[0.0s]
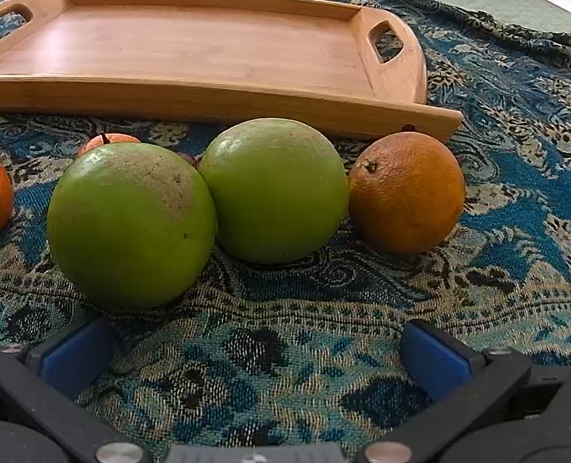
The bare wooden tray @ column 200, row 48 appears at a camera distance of 328 millimetres.
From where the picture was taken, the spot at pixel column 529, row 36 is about 489 millimetres away.
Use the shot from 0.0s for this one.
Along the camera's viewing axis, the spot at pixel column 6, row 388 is 67 millimetres out.
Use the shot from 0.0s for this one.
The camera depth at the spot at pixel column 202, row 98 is 240 millimetres.
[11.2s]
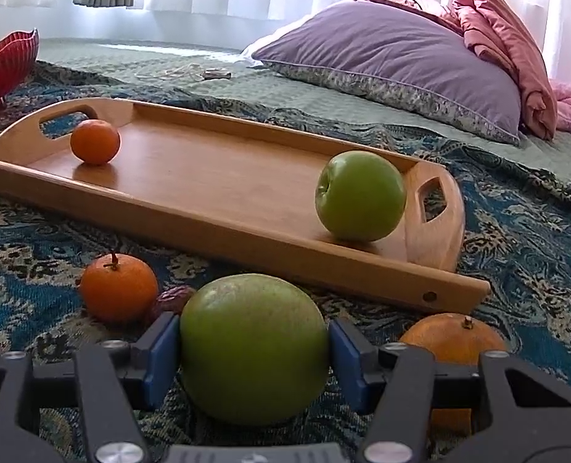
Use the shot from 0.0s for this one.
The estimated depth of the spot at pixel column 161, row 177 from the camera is 136 millimetres.
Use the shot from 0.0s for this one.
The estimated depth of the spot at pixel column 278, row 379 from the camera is 134 millimetres.
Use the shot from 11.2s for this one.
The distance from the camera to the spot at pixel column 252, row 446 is 145 millimetres.
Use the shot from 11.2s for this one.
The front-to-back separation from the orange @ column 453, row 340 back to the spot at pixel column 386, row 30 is 837 millimetres.
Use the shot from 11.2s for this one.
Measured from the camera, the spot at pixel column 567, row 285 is 295 millimetres away.
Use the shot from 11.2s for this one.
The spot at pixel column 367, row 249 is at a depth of 293 millimetres.
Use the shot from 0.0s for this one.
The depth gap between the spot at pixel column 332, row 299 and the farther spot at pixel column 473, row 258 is 29 millimetres.
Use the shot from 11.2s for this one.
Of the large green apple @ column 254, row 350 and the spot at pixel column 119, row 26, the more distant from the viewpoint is the spot at pixel column 119, row 26.
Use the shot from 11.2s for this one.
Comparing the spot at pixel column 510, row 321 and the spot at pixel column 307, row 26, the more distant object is the spot at pixel column 307, row 26.
